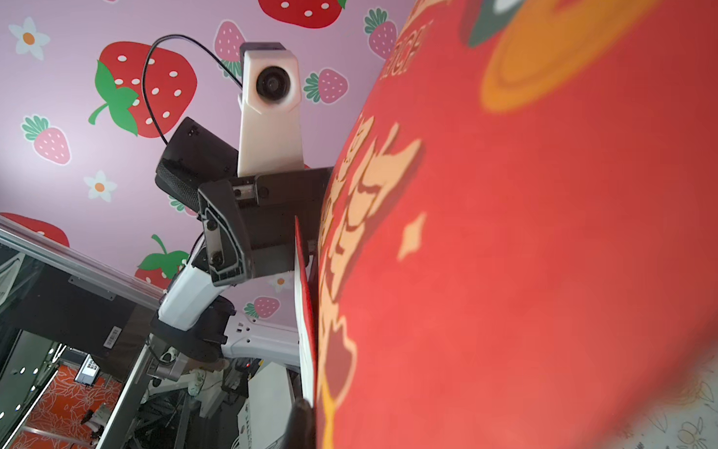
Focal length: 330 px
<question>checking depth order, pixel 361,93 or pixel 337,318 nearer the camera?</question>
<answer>Pixel 337,318.</answer>
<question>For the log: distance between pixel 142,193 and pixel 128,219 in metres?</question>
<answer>0.065 m.</answer>
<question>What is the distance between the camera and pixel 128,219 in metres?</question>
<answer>0.668 m.</answer>
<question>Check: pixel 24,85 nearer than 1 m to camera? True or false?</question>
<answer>True.</answer>
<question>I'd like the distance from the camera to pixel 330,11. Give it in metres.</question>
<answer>0.673 m.</answer>
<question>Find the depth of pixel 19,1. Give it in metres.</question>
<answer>0.507 m.</answer>
